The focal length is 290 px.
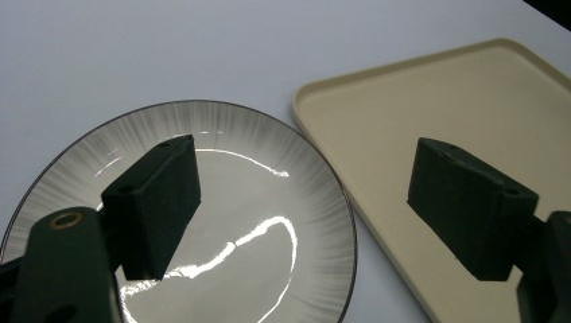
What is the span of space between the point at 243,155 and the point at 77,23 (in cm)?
22.1

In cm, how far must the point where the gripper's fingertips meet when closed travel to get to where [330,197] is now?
9.8

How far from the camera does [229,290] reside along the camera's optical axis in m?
0.171

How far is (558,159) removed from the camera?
0.299 m

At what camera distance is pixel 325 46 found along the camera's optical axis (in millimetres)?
338

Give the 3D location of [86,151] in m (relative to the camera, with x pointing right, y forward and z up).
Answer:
(-0.121, 0.177, 0.006)

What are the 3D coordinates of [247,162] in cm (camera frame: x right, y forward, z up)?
(-2.9, 21.9, 0.0)

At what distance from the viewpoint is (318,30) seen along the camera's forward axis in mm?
355

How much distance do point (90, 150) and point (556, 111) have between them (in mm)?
481

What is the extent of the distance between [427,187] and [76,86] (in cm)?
26.9

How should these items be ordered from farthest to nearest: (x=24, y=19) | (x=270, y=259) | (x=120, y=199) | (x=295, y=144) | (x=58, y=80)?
(x=24, y=19) > (x=58, y=80) > (x=295, y=144) > (x=270, y=259) > (x=120, y=199)

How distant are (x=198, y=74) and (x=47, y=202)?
0.160m

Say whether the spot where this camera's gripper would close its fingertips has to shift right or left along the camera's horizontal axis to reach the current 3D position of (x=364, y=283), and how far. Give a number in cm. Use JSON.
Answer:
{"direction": "right", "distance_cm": 4.6}

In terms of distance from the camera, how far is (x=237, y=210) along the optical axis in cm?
20.0

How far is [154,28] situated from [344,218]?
10.51 inches

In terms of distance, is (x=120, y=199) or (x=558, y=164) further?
(x=558, y=164)

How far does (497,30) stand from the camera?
1.486 feet

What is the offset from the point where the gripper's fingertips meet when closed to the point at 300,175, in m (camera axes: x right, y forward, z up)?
(0.006, 0.102, -0.015)

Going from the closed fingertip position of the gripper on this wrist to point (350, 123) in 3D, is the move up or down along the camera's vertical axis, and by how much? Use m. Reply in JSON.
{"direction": "up", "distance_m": 0.031}

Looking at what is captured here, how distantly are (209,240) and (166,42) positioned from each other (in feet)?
0.689

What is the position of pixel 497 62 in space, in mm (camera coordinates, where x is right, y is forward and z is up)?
(282, 386, 132)

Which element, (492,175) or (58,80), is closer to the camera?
(492,175)

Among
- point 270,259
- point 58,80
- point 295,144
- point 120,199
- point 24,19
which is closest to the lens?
point 120,199

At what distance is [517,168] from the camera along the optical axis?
0.277 meters

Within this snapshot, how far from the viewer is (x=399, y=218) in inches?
8.79

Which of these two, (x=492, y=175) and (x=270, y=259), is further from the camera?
(x=270, y=259)

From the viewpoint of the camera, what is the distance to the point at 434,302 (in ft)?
0.629
